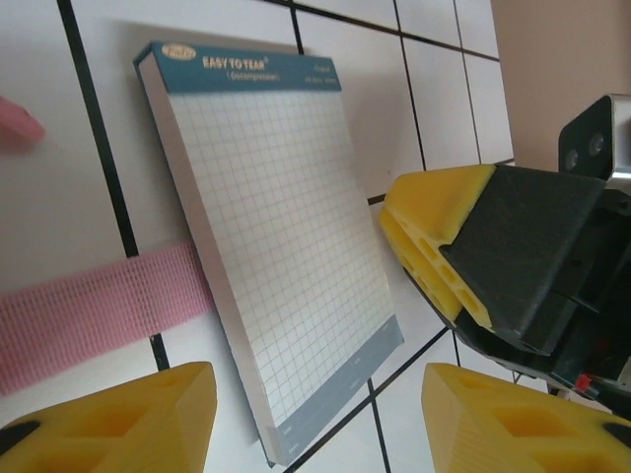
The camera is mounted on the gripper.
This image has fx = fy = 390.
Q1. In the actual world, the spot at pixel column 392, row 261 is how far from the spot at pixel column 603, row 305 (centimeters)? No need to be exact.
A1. ~11 centimeters

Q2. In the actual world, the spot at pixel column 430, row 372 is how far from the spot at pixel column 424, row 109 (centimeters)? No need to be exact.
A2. ~22 centimeters

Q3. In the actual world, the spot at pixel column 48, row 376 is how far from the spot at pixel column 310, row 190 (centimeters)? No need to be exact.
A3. ~11 centimeters

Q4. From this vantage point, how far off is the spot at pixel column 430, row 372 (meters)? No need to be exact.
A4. ~0.09 meters

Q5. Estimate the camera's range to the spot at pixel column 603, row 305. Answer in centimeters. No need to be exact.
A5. ~13 centimeters

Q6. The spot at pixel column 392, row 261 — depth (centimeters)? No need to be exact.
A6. ~23 centimeters

